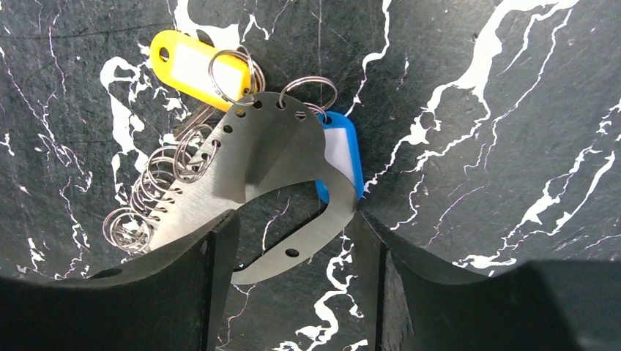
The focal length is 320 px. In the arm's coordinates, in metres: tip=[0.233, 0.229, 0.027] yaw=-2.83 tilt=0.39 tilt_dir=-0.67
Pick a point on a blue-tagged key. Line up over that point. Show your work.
Blue-tagged key: pixel (339, 129)
Spot straight below the gripper: (301, 198)
Gap right in the picture ≈ 0.018 m
Gap up in the picture ≈ 0.040 m
Picture right, in the arm's axes = (cos(yaw), sin(yaw)) = (cos(-2.83), sin(-2.83)) = (-0.952, -0.307)
Picture up, in the arm's axes = (-sin(yaw), cos(yaw)) = (0.307, -0.952)
Move = gap right × picture right + gap up × picture up = 0.018 × (-0.952, -0.307) + 0.040 × (0.307, -0.952) = (-0.005, -0.044) m
Target = tip + move = (0.233, 0.229) + (-0.005, -0.044) = (0.228, 0.185) m
Length of the move = √((-0.005)² + (-0.044)²) = 0.044 m
Lined up before the move (within 0.02 m)? 0.044 ≥ 0.02, so no
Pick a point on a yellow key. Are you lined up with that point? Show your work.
Yellow key: pixel (179, 55)
Spot straight below the gripper: (301, 198)
Gap right in the picture ≈ -0.047 m
Gap up in the picture ≈ 0.069 m
Picture right, in the arm's axes = (cos(yaw), sin(yaw)) = (cos(-2.83), sin(-2.83)) = (-0.952, -0.307)
Picture up, in the arm's axes = (-sin(yaw), cos(yaw)) = (0.307, -0.952)
Move = gap right × picture right + gap up × picture up = -0.047 × (-0.952, -0.307) + 0.069 × (0.307, -0.952) = (0.066, -0.051) m
Target = tip + move = (0.233, 0.229) + (0.066, -0.051) = (0.299, 0.178) m
Length of the move = √(0.066² + (-0.051)²) = 0.083 m
Lined up (within 0.02 m)? 0.083 ≥ 0.02, so no
